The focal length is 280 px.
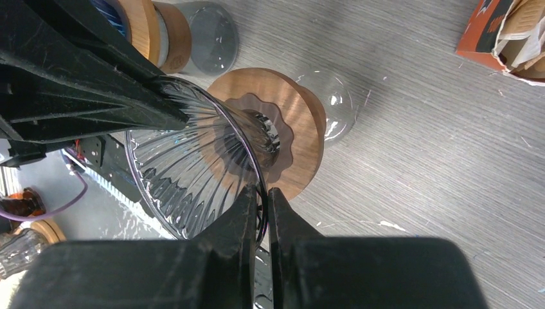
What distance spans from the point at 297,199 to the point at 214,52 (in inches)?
8.58

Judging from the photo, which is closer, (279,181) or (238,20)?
(279,181)

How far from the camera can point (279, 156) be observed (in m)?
0.19

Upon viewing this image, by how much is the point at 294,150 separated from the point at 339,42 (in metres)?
0.16

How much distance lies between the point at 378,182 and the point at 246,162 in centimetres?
19.9

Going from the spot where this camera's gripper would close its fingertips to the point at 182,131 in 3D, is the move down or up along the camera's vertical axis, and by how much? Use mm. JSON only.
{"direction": "up", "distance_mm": 34}

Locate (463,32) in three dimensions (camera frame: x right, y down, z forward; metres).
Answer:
(0.166, -0.107, 0.236)

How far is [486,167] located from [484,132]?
0.03 metres

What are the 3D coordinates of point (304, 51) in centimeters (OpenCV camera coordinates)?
(3.9, -11.6, 30.4)

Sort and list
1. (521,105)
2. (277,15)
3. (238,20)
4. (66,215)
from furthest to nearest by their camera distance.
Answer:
(66,215) > (238,20) > (277,15) > (521,105)

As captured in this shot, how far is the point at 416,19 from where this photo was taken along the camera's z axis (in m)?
0.25

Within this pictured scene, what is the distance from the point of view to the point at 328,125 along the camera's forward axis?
12.50 inches

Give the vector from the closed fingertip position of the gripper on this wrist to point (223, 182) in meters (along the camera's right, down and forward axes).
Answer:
(-0.026, -0.002, 0.028)

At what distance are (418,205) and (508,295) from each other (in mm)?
125

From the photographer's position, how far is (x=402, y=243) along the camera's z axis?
0.03 meters

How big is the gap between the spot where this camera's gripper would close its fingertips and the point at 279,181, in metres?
0.05

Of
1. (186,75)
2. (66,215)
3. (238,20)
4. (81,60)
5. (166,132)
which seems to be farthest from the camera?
(66,215)

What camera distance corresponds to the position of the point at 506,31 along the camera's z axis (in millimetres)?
129

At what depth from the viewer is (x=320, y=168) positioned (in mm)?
340

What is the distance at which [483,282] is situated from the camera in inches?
11.47

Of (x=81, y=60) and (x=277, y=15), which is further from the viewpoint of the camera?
(x=277, y=15)

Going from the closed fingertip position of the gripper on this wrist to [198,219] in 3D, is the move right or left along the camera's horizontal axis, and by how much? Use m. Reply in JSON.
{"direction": "left", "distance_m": 0.041}

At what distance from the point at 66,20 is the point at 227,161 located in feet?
0.34

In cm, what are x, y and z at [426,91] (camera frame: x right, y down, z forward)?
(14.9, -6.3, 26.2)

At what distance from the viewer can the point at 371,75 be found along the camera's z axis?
28.0 centimetres

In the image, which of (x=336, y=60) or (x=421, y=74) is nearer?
(x=421, y=74)

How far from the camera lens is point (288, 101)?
175mm
